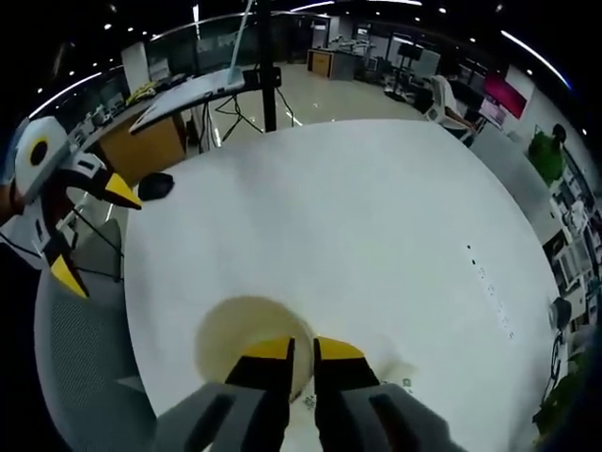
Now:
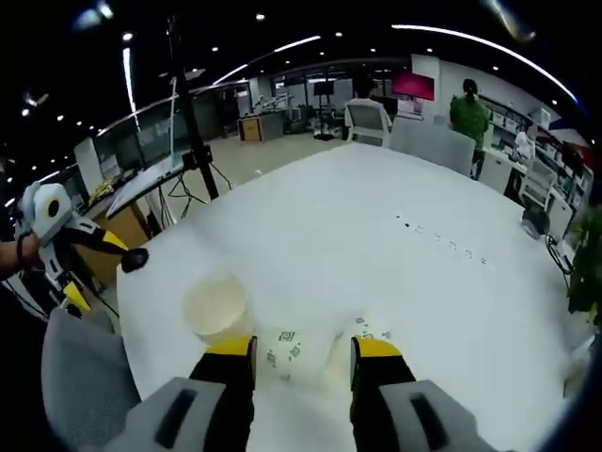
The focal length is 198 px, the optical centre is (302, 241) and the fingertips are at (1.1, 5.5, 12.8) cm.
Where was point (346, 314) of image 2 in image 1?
[387, 352]
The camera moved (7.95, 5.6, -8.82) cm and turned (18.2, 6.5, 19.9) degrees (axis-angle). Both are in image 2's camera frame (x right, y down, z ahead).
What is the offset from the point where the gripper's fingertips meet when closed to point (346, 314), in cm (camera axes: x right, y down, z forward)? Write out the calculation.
In image 1: (387, 352)
Lens distortion: too large to triangulate
Depth by eye ~ 25.8 cm
Right of the camera ~ 6.2 cm
Down from the camera ~ 10.1 cm
Offset = (right, down, depth) - fingertips = (6.2, 10.1, 25.8) - (1.1, 5.5, 12.8) = (5.1, 4.6, 13.0) cm
Would closing now pinch that exact spot? no
